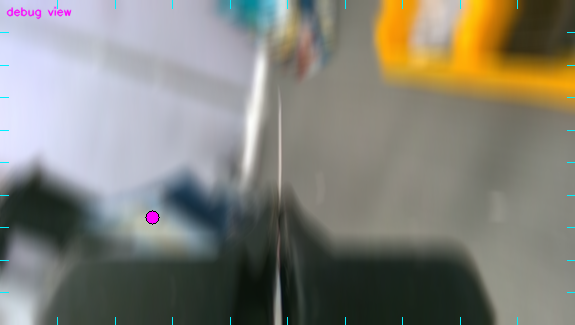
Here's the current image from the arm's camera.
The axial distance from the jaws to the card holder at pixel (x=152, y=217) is 6.0 centimetres.
